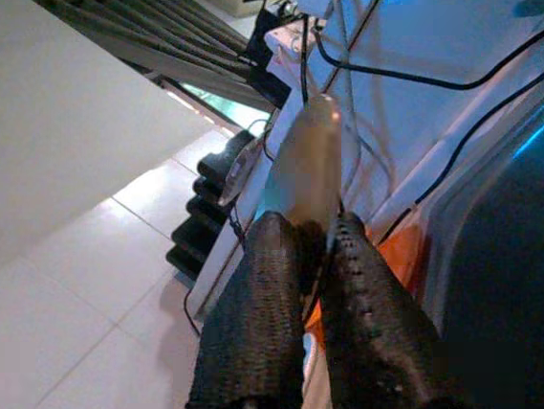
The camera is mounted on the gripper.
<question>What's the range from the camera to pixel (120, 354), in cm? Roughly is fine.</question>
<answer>Roughly 87 cm from the viewpoint.</answer>
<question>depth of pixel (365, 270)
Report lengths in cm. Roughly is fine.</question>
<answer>Estimated at 7 cm.</answer>
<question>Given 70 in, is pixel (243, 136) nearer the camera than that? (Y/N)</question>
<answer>Y.</answer>
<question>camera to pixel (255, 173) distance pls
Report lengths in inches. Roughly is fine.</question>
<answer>The camera is 26 in from pixel (255, 173).</answer>
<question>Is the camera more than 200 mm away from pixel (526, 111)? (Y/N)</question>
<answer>Y.</answer>
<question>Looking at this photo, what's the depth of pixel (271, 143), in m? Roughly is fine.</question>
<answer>Estimated at 0.60 m.</answer>
